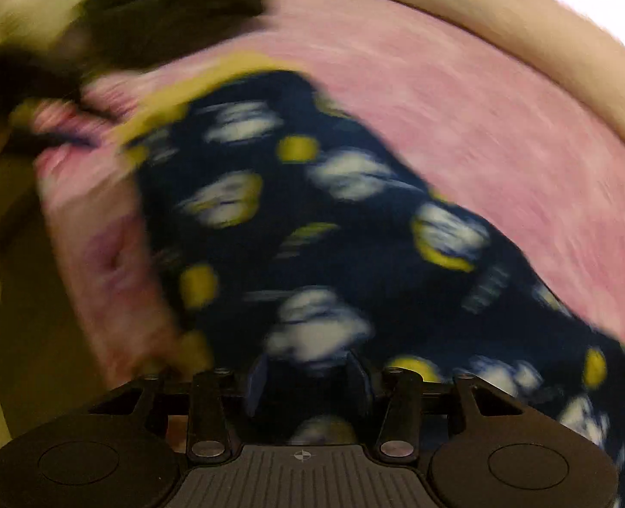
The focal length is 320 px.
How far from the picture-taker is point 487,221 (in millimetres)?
224

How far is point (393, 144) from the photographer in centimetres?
26.2

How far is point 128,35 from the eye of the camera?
32.2 centimetres

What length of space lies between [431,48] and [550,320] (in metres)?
0.412

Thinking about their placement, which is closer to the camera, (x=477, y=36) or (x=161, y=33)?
(x=161, y=33)

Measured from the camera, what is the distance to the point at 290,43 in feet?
1.178

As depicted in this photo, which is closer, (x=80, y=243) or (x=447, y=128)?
(x=80, y=243)

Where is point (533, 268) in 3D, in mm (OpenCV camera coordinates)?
(173, 8, 205)

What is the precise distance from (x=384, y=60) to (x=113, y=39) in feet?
1.247

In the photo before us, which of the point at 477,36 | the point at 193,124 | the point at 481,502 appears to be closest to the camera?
the point at 481,502

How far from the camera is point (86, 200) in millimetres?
233

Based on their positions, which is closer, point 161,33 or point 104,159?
point 104,159

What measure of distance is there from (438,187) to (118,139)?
301 millimetres

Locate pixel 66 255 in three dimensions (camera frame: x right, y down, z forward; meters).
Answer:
(-0.204, -0.003, 0.209)

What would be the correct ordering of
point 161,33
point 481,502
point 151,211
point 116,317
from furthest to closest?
point 161,33 > point 151,211 > point 116,317 > point 481,502

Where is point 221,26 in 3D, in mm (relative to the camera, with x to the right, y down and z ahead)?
(-137, -366, 398)

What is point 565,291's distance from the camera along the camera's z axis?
19.6 cm

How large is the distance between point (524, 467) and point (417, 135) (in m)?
0.281

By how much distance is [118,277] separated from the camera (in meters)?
0.201

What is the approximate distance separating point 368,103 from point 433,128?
0.068 m

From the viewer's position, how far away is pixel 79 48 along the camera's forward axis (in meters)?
0.323

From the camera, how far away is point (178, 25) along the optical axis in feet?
1.179

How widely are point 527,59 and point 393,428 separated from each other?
24.61 inches
